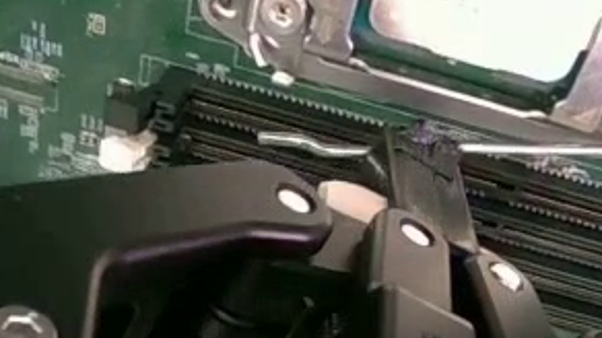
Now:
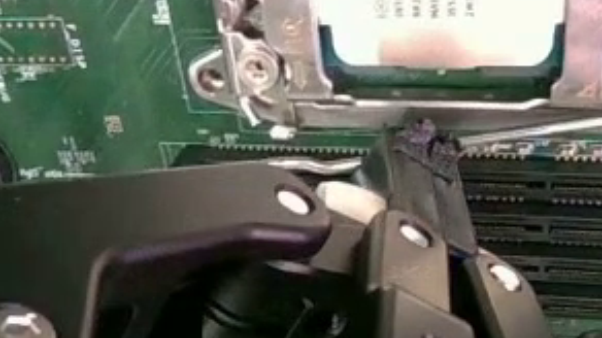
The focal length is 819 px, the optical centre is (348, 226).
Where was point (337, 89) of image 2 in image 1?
[353, 52]
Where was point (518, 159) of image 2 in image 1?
[494, 159]
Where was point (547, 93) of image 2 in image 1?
[547, 109]
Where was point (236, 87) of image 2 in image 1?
[250, 23]
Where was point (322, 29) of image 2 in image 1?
out of view
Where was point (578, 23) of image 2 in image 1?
[598, 55]
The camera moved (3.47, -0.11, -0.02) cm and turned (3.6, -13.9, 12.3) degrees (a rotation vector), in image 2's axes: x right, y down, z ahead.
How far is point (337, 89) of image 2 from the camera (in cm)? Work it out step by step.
Match in image 1: (353, 52)
Lens distortion: small
Without the rotation = (353, 52) rotated by (-3.6, 13.9, -12.3) degrees = (520, 83)
Disparity in x = 520 - 337 = 183 px
Pixels from centre = 520 - 348 = 172 px
Depth = (focal length × move right - pixels from centre × move ahead) / disparity = (819 × 3.47 - 172 × (-0.02)) / 183 = (2841.93 - (-3.44)) / 183 = 2845.37 / 183 = 15.5 cm
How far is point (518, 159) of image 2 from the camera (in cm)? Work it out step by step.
Match in image 1: (494, 159)
Lens distortion: small
Without the rotation = (494, 159) rotated by (-3.6, 13.9, -12.3) degrees = (696, 153)
Disparity in x = 696 - 518 = 178 px
Pixels from centre = 696 - 348 = 348 px
Depth = (focal length × move right - pixels from centre × move ahead) / disparity = (819 × 3.47 - 348 × (-0.02)) / 178 = (2841.93 - (-6.96)) / 178 = 2848.89 / 178 = 16.0 cm
